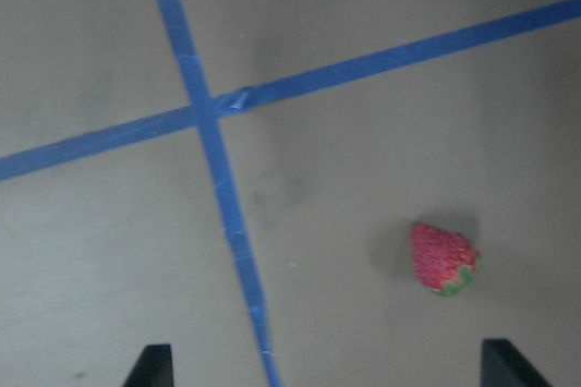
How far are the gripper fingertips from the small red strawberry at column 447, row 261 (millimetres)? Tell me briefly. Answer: It measures 99 mm.
